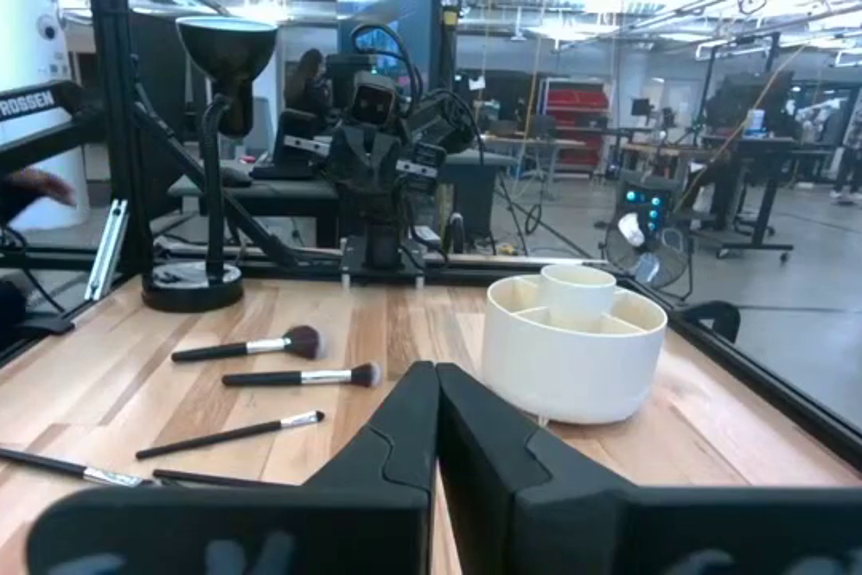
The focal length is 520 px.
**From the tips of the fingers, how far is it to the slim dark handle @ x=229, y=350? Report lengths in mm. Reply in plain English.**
440 millimetres from the fingertips.

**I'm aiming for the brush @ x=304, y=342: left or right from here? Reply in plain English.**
left

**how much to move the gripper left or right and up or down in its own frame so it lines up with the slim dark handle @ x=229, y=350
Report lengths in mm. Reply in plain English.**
Move the gripper 167 millimetres left and 183 millimetres down.

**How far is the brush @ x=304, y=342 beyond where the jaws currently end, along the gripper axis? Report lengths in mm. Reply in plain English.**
Approx. 376 millimetres.

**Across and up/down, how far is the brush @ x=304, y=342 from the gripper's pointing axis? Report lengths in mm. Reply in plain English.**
In the gripper's frame, pointing the fingers straight at the brush @ x=304, y=342 calls for a shift of 94 millimetres left and 180 millimetres down.

